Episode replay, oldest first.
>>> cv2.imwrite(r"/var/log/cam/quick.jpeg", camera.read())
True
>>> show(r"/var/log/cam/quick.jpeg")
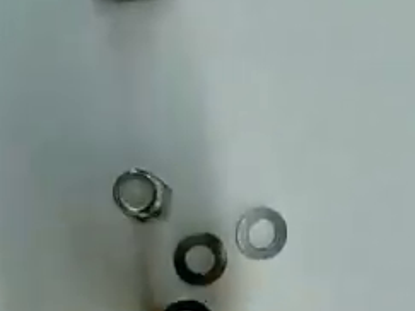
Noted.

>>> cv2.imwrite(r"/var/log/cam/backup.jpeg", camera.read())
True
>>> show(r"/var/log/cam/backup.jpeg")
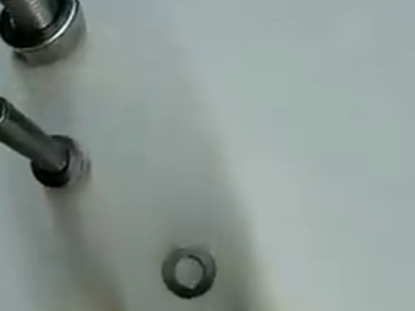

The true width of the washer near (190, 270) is 20 mm.
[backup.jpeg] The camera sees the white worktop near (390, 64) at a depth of 146 mm.
